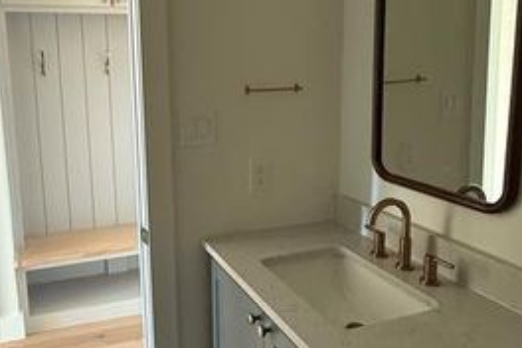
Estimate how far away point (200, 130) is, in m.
1.614
